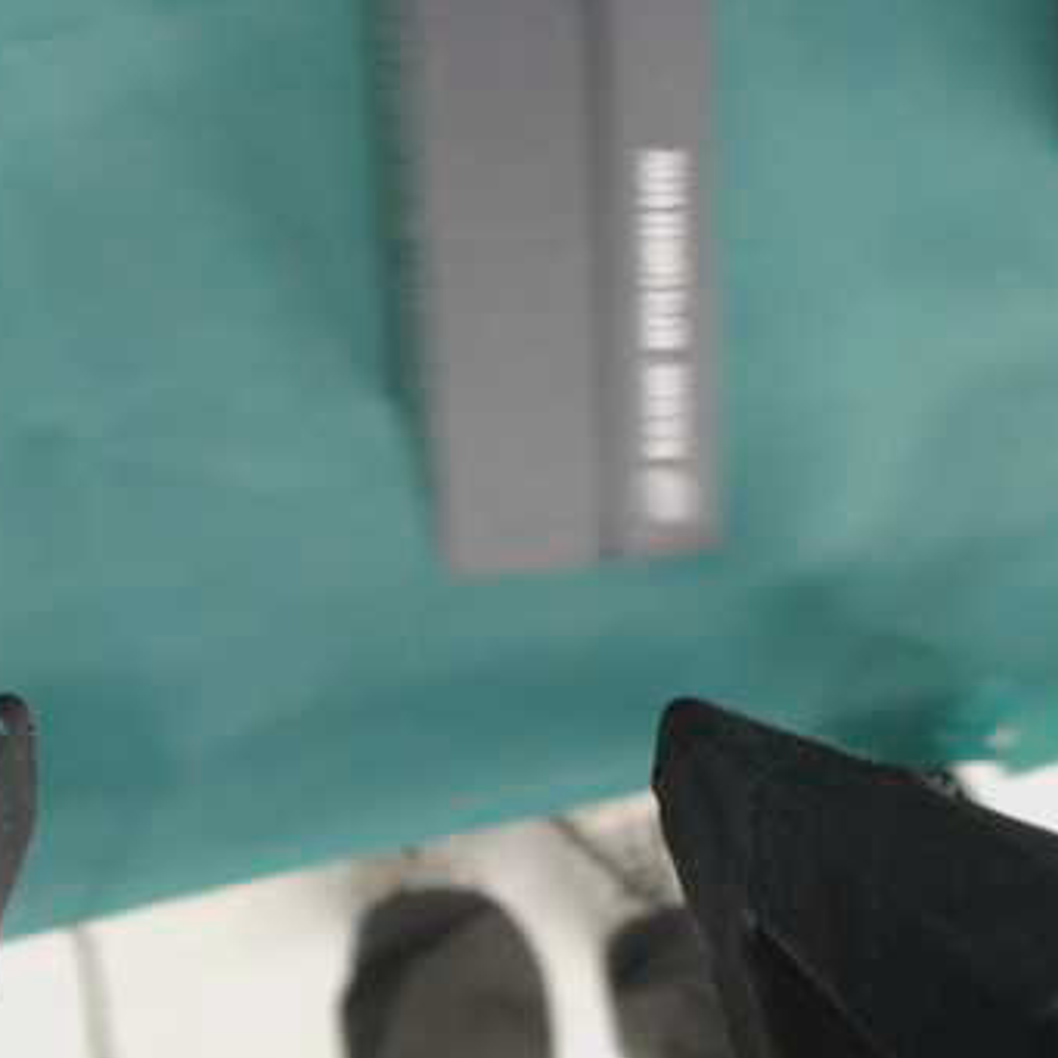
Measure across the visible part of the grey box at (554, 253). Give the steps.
Physical size ≈ 5.4 cm
Edge pixels: (413, 258), (705, 249)
Size in the image = √((705 − 413)² + (258 − 249)²) = 292 px
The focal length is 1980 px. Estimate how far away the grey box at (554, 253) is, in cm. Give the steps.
Distance from the camera = focal length × physical size ÷ size in the image = 1980 × 5.4 ÷ 292 = 36.6 cm
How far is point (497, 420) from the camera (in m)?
0.377
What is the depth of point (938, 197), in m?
0.466
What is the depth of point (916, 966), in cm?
10.9
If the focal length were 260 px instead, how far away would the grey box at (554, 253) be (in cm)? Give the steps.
Distance from the camera = focal length × physical size ÷ size in the image = 260 × 5.4 ÷ 292 = 4.8 cm
